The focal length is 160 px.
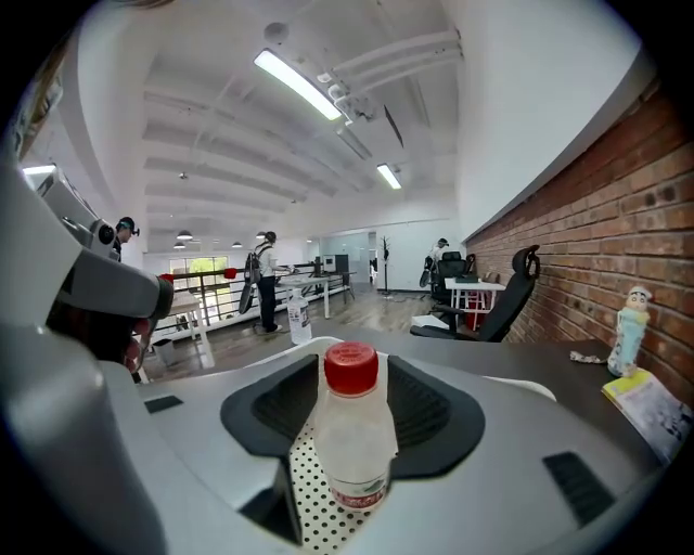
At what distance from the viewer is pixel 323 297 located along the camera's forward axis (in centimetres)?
489.7

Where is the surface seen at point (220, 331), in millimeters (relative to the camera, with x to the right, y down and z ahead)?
(-2246, 955, 2348)

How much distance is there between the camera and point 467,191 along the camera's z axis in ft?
7.00

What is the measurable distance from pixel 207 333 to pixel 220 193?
14.873 feet

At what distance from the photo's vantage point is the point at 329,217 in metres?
5.85

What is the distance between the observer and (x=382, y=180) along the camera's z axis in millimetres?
4500

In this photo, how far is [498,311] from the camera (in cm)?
75.9

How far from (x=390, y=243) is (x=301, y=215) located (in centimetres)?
371.5

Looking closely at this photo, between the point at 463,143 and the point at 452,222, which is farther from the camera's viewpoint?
the point at 452,222

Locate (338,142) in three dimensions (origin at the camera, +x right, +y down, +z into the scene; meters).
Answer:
(-0.216, -2.754, 2.805)

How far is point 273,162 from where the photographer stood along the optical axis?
3.46m

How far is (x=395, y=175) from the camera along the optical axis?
3216 millimetres

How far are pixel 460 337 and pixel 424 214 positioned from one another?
4170 millimetres

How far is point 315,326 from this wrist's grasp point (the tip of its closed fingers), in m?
0.64

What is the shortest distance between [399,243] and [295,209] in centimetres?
441.6

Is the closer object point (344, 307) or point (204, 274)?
point (204, 274)

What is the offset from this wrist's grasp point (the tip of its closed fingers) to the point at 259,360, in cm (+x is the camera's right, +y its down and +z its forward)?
(-26.3, 20.0, 32.0)

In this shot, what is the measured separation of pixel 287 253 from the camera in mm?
5451

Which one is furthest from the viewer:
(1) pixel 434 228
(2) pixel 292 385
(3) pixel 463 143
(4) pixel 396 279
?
(4) pixel 396 279

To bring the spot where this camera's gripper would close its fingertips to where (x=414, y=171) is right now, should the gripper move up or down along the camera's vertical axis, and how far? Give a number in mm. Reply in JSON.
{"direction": "up", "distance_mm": 2627}

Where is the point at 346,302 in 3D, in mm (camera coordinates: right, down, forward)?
(-75, 673, 4114)

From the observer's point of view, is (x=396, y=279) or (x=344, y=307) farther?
(x=396, y=279)

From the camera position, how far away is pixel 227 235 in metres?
5.28

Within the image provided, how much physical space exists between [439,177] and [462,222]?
4.782 feet

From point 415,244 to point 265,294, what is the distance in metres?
4.07

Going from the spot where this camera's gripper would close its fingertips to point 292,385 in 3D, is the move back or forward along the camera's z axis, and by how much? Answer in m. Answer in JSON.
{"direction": "back", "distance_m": 0.034}

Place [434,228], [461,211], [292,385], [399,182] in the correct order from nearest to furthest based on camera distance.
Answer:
[292,385] → [461,211] → [399,182] → [434,228]
